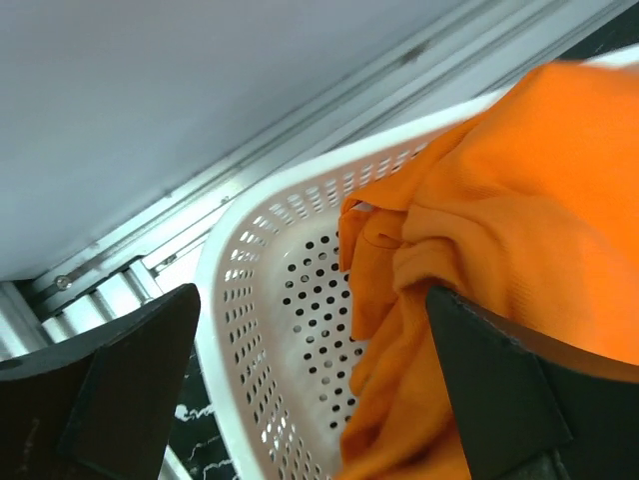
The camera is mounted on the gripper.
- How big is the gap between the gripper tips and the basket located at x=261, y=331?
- 14.3 cm
